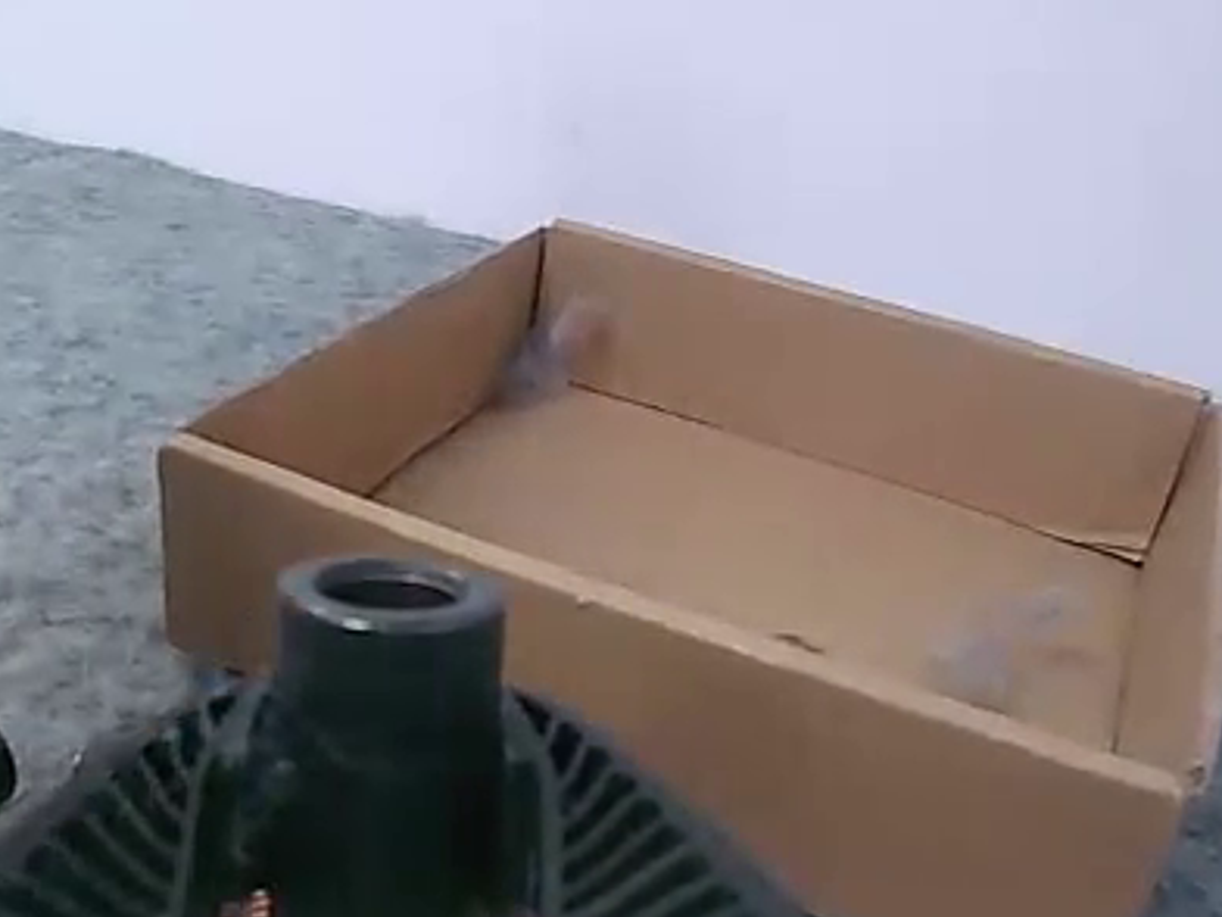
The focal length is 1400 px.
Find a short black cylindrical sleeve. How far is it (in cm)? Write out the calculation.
Pixel: (381, 871)
Edge pixels: (269, 796), (503, 796)
Apparent span = 503 - 269 = 234 px
True span: about 1.9 cm
Depth = focal length * true span / apparent span = 1400 * 1.9 / 234 = 11.4 cm
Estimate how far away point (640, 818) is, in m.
0.102
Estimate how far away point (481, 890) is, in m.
0.117
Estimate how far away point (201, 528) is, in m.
0.231
